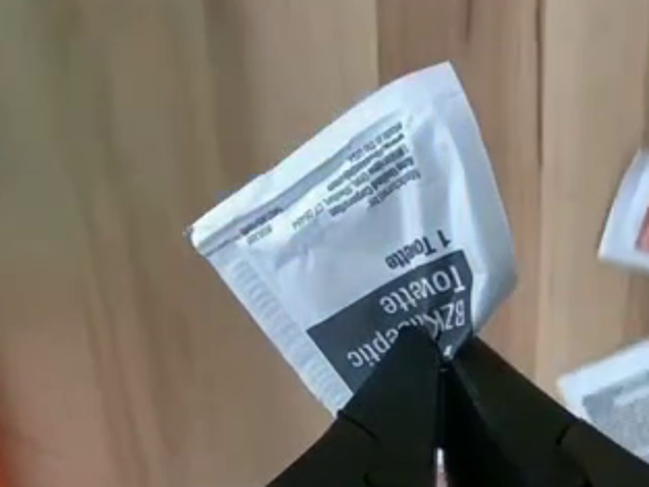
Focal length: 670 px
* **the surface at <297, 303> distance from lens:** 0.11 meters
* **the surface at <108, 135> distance from lens:** 0.18 meters
* **the surface at <368, 394> distance from lens:** 0.08 meters
* **the surface at <38, 450> distance from lens:** 0.20 meters
* **the surface at <641, 141> distance from lens:** 0.17 meters
* **the surface at <229, 400> distance from lens:** 0.20 meters
* **the surface at <150, 158> camera depth:** 0.18 meters
